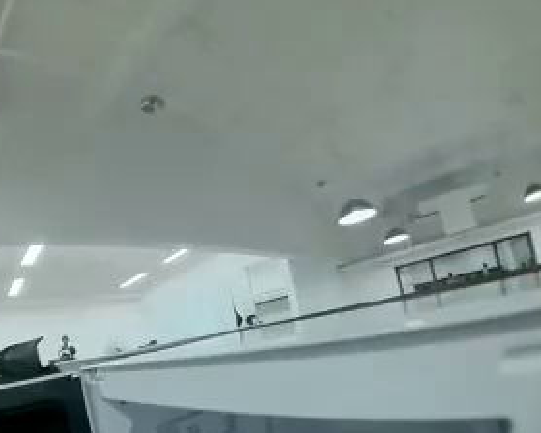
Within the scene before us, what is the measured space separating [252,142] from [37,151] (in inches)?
101.51

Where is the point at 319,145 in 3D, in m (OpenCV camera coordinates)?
(0.720, -1.028, 4.562)

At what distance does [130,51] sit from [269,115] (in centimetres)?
178.7

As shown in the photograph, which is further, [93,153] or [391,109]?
[391,109]

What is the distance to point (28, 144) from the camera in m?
2.169

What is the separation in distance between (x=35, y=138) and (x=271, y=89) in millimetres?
2457

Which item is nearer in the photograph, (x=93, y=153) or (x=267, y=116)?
(x=93, y=153)

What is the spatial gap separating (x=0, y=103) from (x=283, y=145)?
3380mm

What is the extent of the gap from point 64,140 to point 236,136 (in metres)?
2.042

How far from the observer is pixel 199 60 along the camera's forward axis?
2750mm

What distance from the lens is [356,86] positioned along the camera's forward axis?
3708 mm

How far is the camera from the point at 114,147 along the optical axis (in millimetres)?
2903

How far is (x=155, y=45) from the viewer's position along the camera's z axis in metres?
2.426

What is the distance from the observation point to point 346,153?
491.8 cm

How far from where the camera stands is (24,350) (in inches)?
33.45

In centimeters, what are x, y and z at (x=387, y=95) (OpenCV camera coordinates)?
(151.7, -158.5, 396.5)

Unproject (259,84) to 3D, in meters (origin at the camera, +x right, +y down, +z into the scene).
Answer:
(-0.069, -1.419, 3.265)

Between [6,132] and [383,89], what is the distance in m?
4.136

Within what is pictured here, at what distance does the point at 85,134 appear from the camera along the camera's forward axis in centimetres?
266.9

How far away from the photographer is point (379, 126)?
451.8cm
